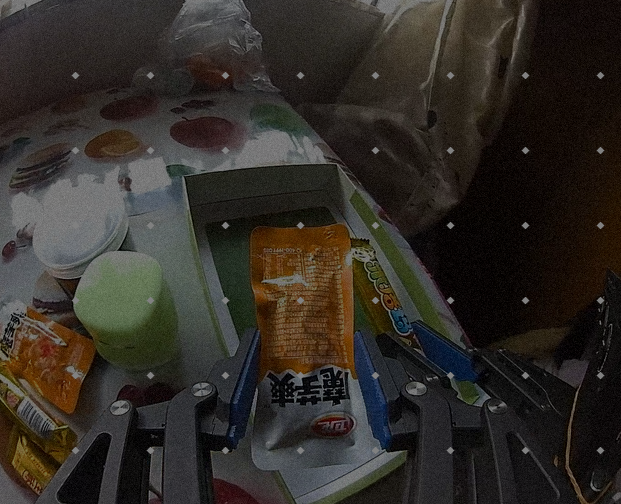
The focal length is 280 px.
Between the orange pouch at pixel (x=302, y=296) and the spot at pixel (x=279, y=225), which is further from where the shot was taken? spot at pixel (x=279, y=225)
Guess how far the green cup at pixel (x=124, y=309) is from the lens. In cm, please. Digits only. 10.5
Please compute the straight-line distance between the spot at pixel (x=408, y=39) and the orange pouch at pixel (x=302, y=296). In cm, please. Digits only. 67.5
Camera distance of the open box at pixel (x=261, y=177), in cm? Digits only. 23.8
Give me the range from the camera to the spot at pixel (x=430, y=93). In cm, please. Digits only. 45.4
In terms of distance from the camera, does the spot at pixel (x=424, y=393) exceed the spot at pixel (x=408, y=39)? no
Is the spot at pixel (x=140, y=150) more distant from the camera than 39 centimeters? no
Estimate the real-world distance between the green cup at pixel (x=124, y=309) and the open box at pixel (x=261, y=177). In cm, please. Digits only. 16.6
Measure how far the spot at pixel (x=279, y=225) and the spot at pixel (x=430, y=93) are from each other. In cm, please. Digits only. 44.6
